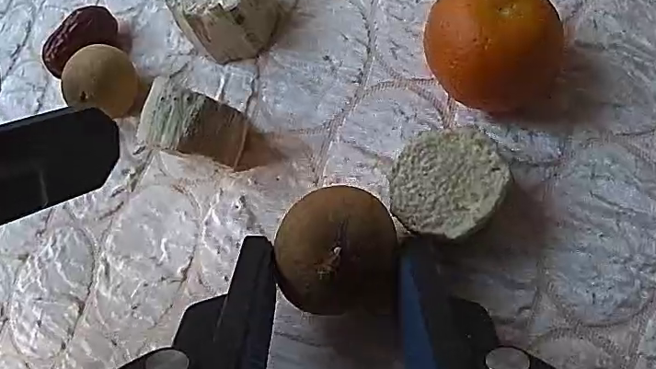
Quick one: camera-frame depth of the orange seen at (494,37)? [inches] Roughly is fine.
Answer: 5
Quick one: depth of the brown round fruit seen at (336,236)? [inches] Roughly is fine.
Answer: 4
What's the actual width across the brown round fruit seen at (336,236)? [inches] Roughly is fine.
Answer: 1
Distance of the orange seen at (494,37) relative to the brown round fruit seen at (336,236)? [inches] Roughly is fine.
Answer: 2
